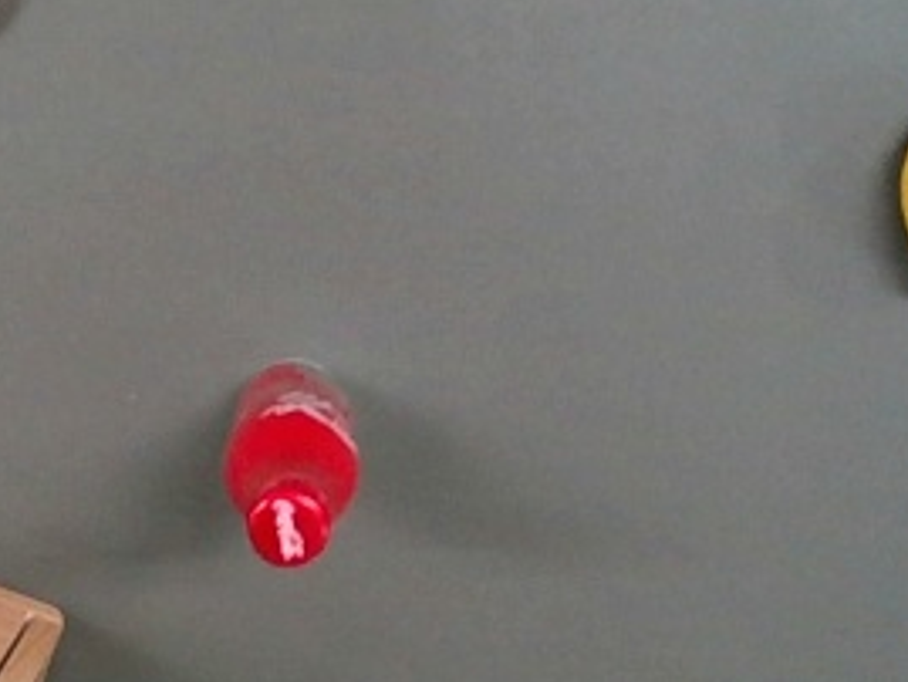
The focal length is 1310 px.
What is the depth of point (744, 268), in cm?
59.5
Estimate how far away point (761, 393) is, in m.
0.607
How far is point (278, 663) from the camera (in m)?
0.636
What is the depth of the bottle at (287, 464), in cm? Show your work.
Physical size ≈ 5.2 cm
Edges: (224, 464), (359, 464)
Size in the image = 359 - 224 = 135 px
Depth = focal length · physical size / size in the image = 1310 · 5.2 / 135 = 50.5 cm
